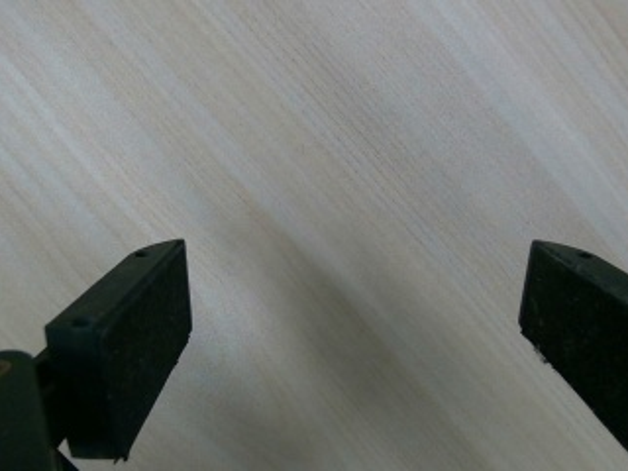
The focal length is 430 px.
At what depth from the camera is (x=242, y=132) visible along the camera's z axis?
0.142 m

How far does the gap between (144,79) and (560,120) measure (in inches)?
5.55

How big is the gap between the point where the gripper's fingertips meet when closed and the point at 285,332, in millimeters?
48

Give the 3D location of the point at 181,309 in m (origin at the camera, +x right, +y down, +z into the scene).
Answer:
(-0.029, 0.016, 0.093)

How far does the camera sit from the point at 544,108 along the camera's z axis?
0.474 feet

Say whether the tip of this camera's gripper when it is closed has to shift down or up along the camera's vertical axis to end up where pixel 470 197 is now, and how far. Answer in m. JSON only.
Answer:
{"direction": "up", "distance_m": 0.020}

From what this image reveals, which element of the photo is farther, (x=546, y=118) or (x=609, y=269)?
(x=546, y=118)

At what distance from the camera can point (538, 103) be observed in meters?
0.144

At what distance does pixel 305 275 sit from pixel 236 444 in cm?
6.4

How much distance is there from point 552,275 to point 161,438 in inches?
5.30

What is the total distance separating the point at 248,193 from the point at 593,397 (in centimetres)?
10.8

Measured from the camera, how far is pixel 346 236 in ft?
0.477

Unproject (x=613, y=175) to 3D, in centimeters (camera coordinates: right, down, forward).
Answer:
(10.5, -2.1, 14.7)

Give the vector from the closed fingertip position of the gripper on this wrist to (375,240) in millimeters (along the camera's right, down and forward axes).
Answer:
(11, -5, 34)

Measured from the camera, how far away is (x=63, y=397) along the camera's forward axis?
0.065m

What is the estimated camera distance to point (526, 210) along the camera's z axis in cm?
14.7

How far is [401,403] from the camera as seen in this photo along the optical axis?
0.150 metres

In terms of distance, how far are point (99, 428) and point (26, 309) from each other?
0.101 metres

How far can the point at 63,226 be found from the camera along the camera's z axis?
0.143 meters

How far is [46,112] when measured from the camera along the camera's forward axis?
0.140m

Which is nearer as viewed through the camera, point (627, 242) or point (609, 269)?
point (609, 269)

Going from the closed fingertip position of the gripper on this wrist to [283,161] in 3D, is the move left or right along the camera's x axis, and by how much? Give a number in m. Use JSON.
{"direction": "left", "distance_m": 0.020}

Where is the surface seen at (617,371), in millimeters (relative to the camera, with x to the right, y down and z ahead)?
(51, 23, 70)

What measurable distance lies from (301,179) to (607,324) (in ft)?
0.316
